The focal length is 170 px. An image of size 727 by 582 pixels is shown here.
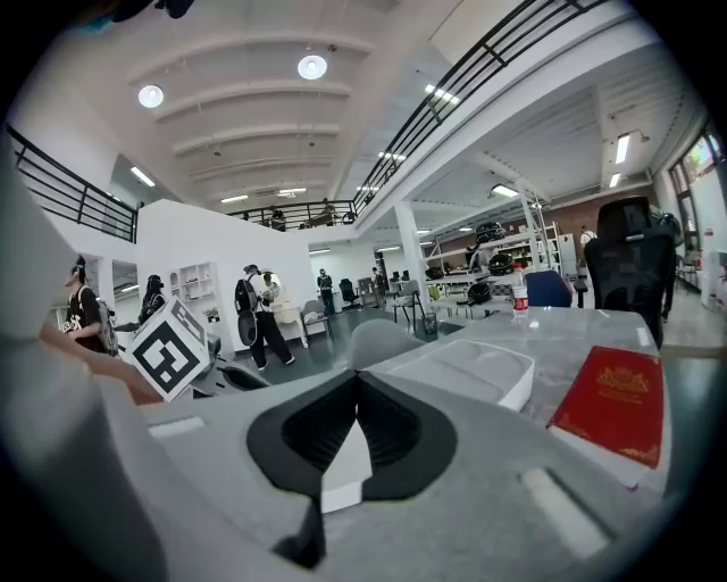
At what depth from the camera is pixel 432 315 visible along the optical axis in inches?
98.89

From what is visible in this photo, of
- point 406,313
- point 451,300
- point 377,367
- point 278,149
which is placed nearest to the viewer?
point 377,367

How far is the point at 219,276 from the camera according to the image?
2.789 m

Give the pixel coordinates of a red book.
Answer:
[613, 405]

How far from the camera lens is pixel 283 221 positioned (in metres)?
5.279

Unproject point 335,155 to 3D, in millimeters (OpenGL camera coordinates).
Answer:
(-951, 5092, -5658)

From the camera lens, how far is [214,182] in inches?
198.69

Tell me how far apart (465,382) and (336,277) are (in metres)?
5.628

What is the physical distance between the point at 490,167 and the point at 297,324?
4573 mm

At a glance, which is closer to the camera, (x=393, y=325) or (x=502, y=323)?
(x=502, y=323)

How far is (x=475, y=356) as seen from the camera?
0.969 feet

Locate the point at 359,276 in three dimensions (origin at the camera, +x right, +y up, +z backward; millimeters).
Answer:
(-31, 362, -6051)

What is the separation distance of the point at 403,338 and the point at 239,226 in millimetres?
3717

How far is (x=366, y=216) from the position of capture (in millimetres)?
4535

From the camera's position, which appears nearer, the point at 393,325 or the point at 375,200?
the point at 393,325

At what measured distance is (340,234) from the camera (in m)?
5.305

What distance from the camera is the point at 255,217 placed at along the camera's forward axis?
495.1 cm

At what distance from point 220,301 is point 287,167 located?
6026 mm

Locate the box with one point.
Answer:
(340, 466)
